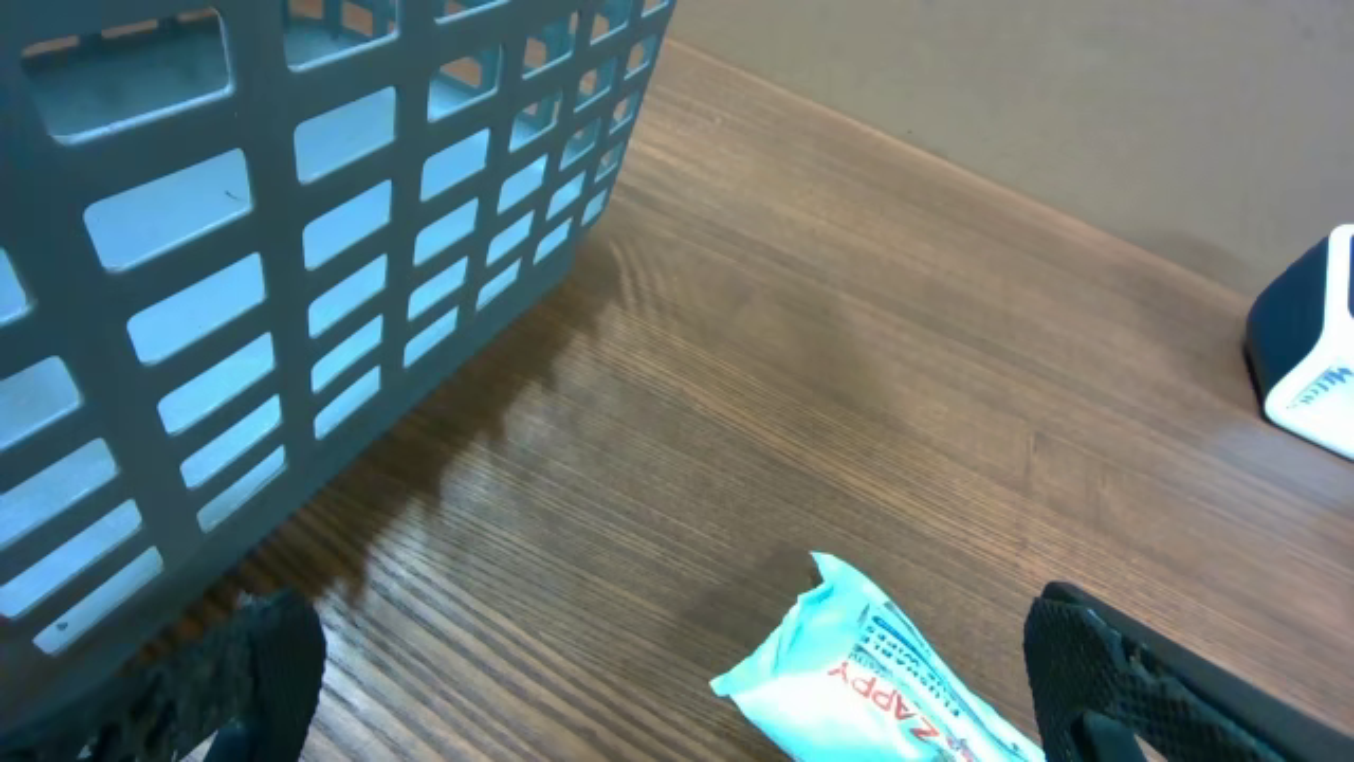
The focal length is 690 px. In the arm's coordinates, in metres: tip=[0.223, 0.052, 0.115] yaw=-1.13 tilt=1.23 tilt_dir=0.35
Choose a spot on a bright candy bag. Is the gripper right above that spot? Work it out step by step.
Bright candy bag: at (849, 691)
Where the gripper would land: below the image
Offset right in the image ~ 0.071 m
Offset up in the image ~ 0.027 m
Image right, in the arm's axes = (cos(yaw), sin(yaw)) = (cos(-1.13), sin(-1.13)) = (0.427, -0.904)
Image up, in the arm's axes = (-sin(yaw), cos(yaw)) = (0.904, 0.427)
Move = offset right * image right + offset up * image up = 0.071 * (0.427, -0.904) + 0.027 * (0.904, 0.427) = (0.055, -0.053) m
New position = tip + move = (0.223, 0.052) + (0.055, -0.053) = (0.278, -0.001) m
Length of the move = sqrt(0.055**2 + (-0.053)**2) = 0.076 m
Lined up (within 0.02 m)? 0.076 >= 0.02, so no
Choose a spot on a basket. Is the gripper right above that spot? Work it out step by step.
Basket: at (392, 180)
Where the gripper would land: below the image
Offset right in the image ~ -0.066 m
Offset up in the image ~ 0.100 m
Image right, in the arm's axes = (cos(yaw), sin(yaw)) = (cos(-1.13), sin(-1.13)) = (0.427, -0.904)
Image up, in the arm's axes = (-sin(yaw), cos(yaw)) = (0.904, 0.427)
Move = offset right * image right + offset up * image up = -0.066 * (0.427, -0.904) + 0.100 * (0.904, 0.427) = (0.062, 0.102) m
New position = tip + move = (0.223, 0.052) + (0.062, 0.102) = (0.285, 0.154) m
Length of the move = sqrt(0.062**2 + 0.102**2) = 0.119 m
Lined up (within 0.02 m)? 0.119 >= 0.02, so no
